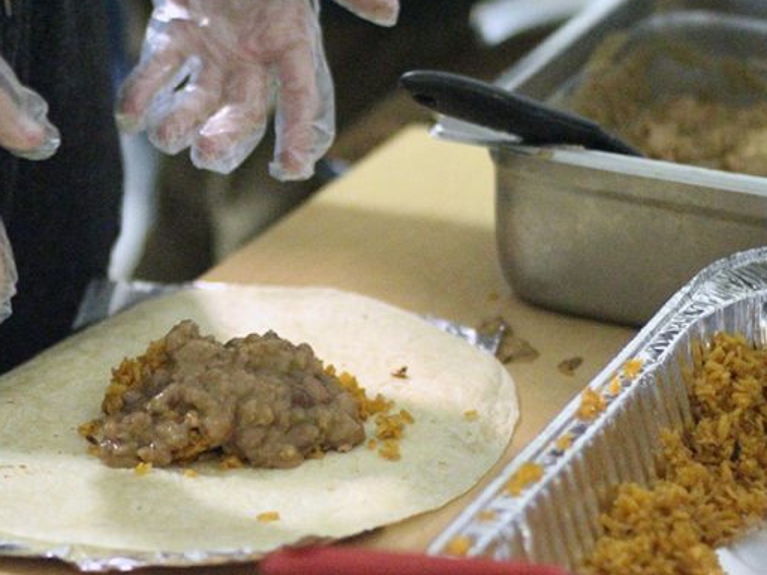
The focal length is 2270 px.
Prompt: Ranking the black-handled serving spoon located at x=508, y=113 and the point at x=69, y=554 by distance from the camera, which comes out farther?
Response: black-handled serving spoon located at x=508, y=113

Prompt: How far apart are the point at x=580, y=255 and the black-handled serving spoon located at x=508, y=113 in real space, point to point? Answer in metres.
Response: 0.091

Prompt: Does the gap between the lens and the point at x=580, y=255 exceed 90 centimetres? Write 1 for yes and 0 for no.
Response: 1

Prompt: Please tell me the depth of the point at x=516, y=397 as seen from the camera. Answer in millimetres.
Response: 1174

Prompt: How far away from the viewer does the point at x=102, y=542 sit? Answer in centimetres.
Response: 103.6

